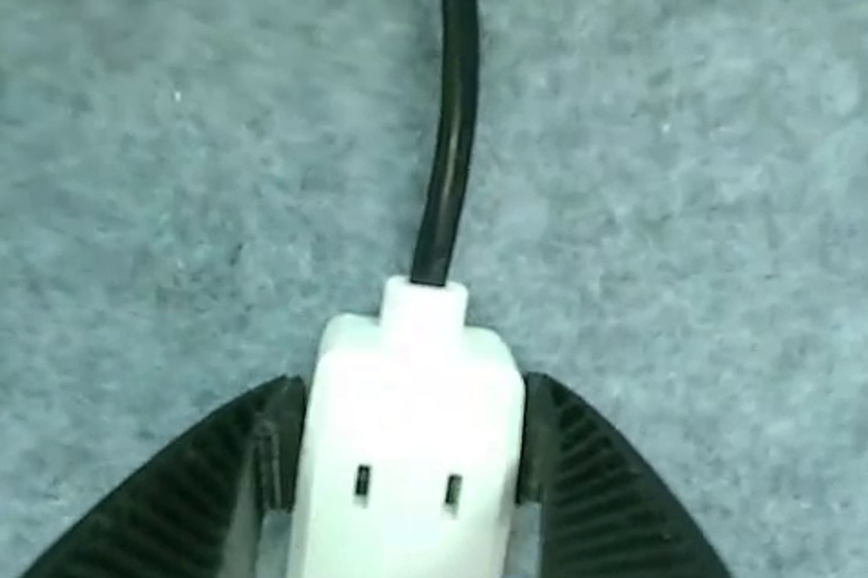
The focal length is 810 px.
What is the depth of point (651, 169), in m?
0.11
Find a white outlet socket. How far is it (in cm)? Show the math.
Pixel: (401, 544)
Edge pixels: (299, 468), (515, 495)
Span in the image = sqrt((515 - 299)^2 + (495 - 468)^2) = 218 px
True span: about 2.9 cm
Depth = focal length * true span / span in the image = 810 * 2.9 / 218 = 10.8 cm
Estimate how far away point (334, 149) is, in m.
0.11
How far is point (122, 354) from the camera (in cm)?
11.6
